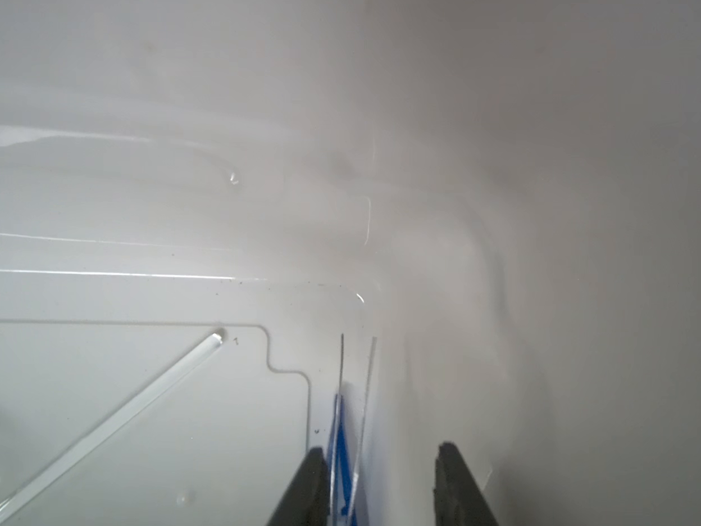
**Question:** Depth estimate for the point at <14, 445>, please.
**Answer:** 0.159 metres

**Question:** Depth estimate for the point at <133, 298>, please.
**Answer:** 0.171 metres

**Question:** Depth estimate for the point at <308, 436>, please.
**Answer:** 0.181 metres

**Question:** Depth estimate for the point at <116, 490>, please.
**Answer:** 0.163 metres

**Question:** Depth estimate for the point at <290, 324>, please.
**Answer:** 0.185 metres

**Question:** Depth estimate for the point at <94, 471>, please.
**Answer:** 0.163 metres

